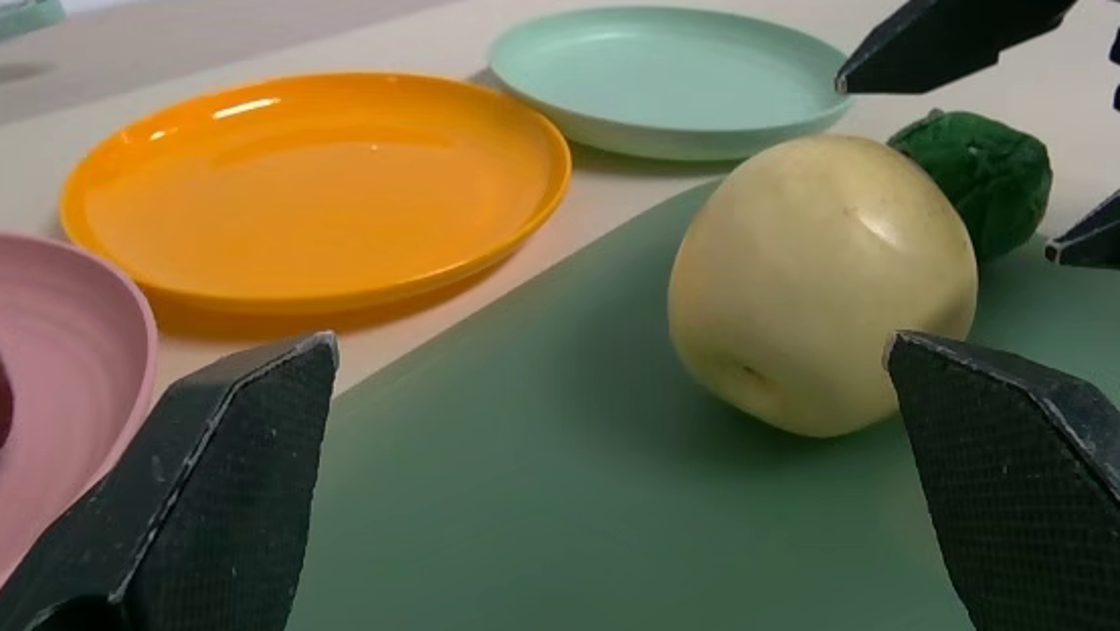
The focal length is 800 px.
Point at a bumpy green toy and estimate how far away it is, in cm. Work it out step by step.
Pixel: (977, 174)
Endpoints: (940, 109), (1033, 232)
Apparent size = sqrt((1033 - 940)**2 + (232 - 109)**2) = 154 px
Physical size ~ 5.1 cm
Distance = focal length * physical size / apparent size = 800 * 5.1 / 154 = 26.5 cm
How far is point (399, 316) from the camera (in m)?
0.262
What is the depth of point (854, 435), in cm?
21.1
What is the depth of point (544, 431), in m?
0.215
